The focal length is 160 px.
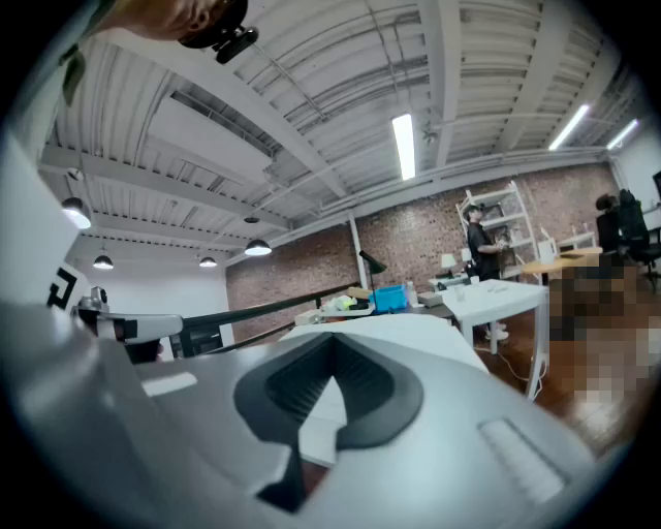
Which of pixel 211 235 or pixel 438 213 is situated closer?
pixel 438 213

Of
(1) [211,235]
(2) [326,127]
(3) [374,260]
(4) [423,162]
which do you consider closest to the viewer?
(3) [374,260]

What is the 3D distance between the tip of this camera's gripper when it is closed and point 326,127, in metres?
2.384

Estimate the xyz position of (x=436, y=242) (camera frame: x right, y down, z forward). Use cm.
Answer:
(194.2, -27.7, 260.3)

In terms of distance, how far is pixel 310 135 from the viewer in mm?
1803

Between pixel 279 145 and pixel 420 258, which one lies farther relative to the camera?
pixel 420 258

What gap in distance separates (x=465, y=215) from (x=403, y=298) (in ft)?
8.149

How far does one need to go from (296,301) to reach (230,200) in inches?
100.06

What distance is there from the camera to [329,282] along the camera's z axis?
3573 millimetres

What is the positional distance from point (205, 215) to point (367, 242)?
3.804 metres

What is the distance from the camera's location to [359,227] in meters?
3.361

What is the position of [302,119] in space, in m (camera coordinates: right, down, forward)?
(-0.378, -1.695, 1.526)

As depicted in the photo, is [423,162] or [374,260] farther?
[423,162]

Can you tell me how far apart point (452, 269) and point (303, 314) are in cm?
270.2

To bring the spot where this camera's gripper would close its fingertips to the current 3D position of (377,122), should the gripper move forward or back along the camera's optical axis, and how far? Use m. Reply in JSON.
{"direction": "forward", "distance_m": 1.570}

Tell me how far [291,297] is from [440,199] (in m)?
4.186

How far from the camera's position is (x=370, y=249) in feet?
10.526

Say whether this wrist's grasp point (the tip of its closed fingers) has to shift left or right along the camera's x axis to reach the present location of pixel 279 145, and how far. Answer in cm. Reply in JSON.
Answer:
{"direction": "left", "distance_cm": 73.5}

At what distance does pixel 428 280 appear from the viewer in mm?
2389

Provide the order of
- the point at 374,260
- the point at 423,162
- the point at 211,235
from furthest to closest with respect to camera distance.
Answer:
the point at 211,235, the point at 423,162, the point at 374,260

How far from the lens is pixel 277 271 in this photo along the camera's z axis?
4.419 metres

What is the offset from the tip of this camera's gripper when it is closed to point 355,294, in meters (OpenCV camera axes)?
(0.227, 0.311, 1.352)

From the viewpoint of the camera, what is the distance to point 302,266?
400.2 centimetres

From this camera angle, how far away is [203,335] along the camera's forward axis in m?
4.434

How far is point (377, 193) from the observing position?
2860mm

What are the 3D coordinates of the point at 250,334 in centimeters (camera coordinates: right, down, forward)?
(-294.4, 276.3, 485.4)

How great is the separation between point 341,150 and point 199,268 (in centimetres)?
609.8
